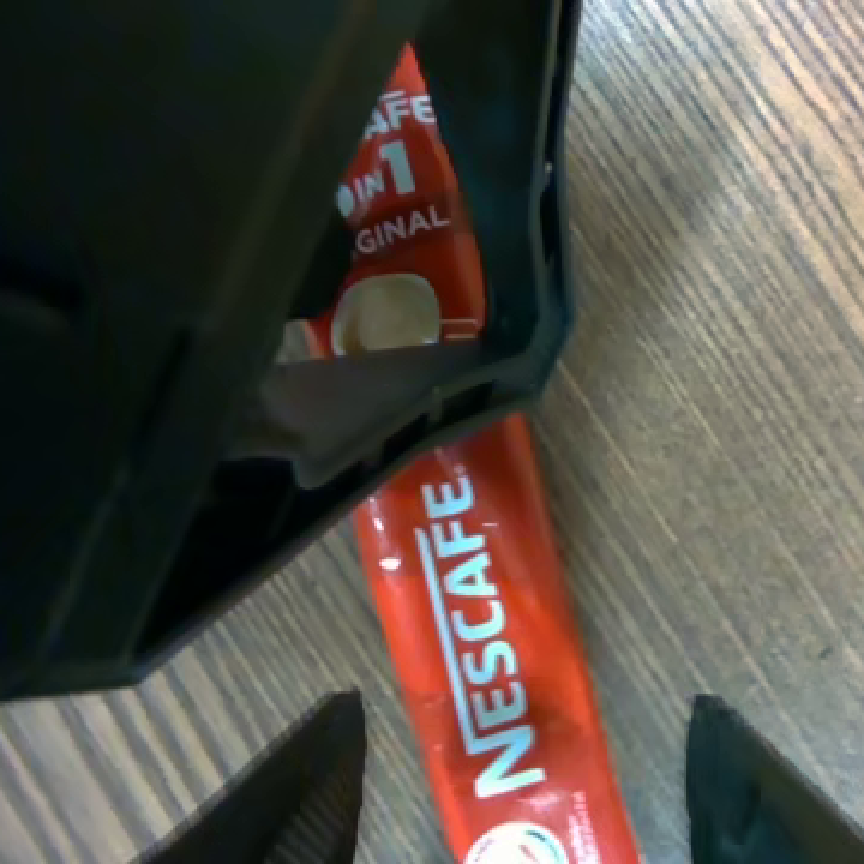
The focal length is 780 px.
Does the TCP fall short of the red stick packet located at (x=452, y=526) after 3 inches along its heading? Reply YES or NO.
NO

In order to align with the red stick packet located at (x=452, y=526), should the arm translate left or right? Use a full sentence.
The lateral correction needed for the red stick packet located at (x=452, y=526) is to the left.

